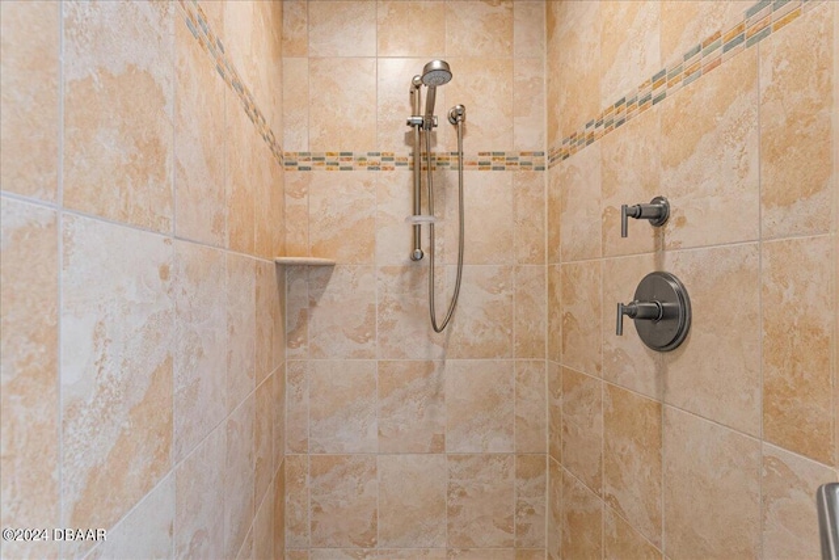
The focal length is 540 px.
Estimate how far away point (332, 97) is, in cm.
186.5
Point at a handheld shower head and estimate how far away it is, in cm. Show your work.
Pixel: (433, 81)
Endpoints: (426, 129), (438, 60)
Apparent span = sqrt((438 - 426)**2 + (129 - 60)**2) = 70 px
True span ~ 20.3 cm
Distance = focal length * true span / apparent span = 540 * 20.3 / 70 = 156.6 cm
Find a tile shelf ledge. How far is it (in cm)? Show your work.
Pixel: (304, 261)
Endpoints: (274, 260), (334, 262)
Apparent span = sqrt((334 - 274)**2 + (262 - 260)**2) = 60 px
True span ~ 19.1 cm
Distance = focal length * true span / apparent span = 540 * 19.1 / 60 = 171.9 cm
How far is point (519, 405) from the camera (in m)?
1.90
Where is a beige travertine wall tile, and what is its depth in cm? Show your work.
Pixel: (797, 129)
Endpoints: (792, 234), (805, 16)
Apparent span = sqrt((805 - 792)**2 + (234 - 16)**2) = 218 px
True span ~ 38.2 cm
Distance = focal length * true span / apparent span = 540 * 38.2 / 218 = 94.6 cm
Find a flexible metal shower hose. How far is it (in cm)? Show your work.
Pixel: (459, 235)
Endpoints: (441, 332), (459, 120)
Apparent span = sqrt((459 - 441)**2 + (332 - 120)**2) = 213 px
True span ~ 71.6 cm
Distance = focal length * true span / apparent span = 540 * 71.6 / 213 = 181.5 cm
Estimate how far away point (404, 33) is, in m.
1.87
